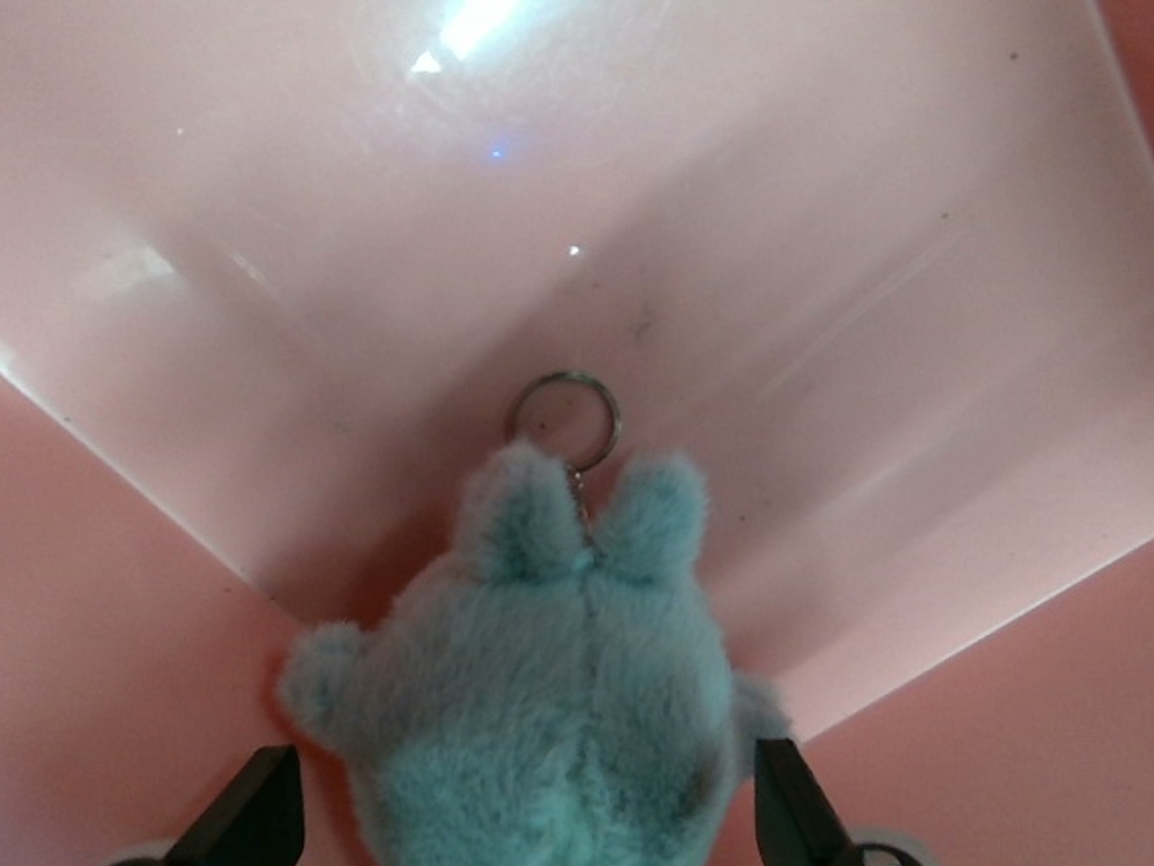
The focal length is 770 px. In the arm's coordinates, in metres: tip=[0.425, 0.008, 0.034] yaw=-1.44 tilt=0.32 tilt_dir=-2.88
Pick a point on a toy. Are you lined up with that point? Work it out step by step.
Toy: at (543, 728)
Spot straight below the gripper: (530, 754)
Error right in the image ~ 0.003 m
Error up in the image ~ 0.030 m
Image right, in the arm's axes = (cos(yaw), sin(yaw)) = (cos(-1.44), sin(-1.44)) = (0.130, -0.991)
Image up, in the arm's axes = (-sin(yaw), cos(yaw)) = (0.991, 0.130)
Move = error right * image right + error up * image up = 0.003 * (0.130, -0.991) + 0.030 * (0.991, 0.130) = (0.030, 0.001) m
New position = tip + move = (0.425, 0.008) + (0.030, 0.001) = (0.455, 0.009) m
Length of the move = sqrt(0.030**2 + 0.001**2) = 0.030 m
Lined up (within 0.02 m)? 0.030 >= 0.02, so no
